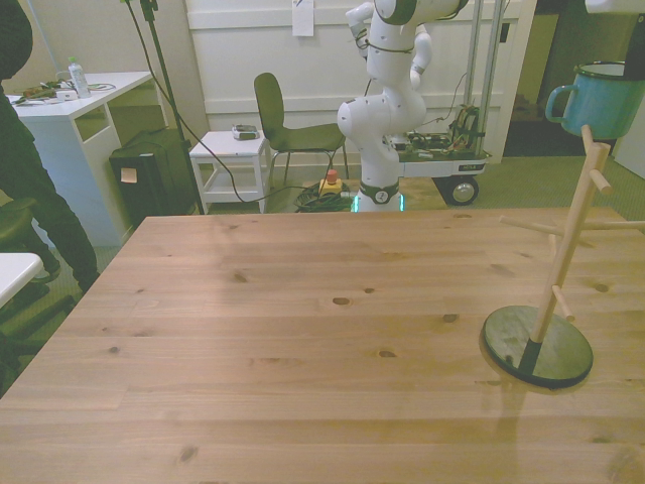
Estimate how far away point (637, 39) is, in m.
0.489
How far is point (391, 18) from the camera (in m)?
0.785
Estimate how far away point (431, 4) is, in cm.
77.8
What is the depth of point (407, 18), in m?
0.784
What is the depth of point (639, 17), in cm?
47.9
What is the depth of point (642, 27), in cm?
47.9
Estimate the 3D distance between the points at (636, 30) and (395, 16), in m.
0.421
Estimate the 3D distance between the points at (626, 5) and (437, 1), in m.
0.409
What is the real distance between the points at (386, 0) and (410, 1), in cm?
4.7
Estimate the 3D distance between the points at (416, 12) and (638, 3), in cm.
41.7
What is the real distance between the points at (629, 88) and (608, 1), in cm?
12.8
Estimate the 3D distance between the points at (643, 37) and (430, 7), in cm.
41.3
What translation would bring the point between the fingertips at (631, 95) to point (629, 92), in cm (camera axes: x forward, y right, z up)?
-0.6, -0.7, 0.2
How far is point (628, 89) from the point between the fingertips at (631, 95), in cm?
1.2
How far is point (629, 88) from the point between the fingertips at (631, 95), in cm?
1.3
